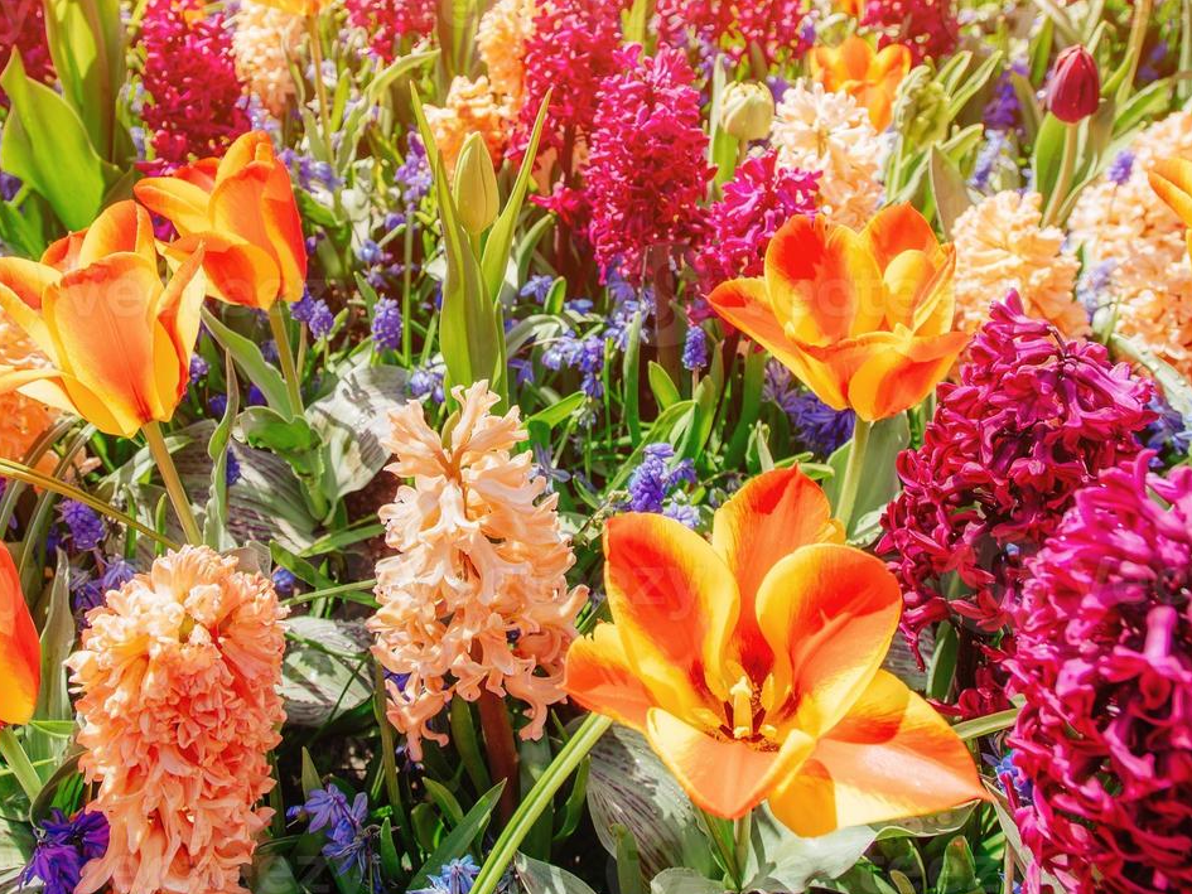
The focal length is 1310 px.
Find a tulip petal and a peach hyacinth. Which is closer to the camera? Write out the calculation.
Tulip petal: at (724, 764), depth ≈ 34.6 cm
Peach hyacinth: at (472, 569), depth ≈ 41.7 cm
Comparison: 34.6 < 41.7
Closer: tulip petal
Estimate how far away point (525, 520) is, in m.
0.413
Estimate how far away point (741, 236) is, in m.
0.585
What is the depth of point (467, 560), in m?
0.417
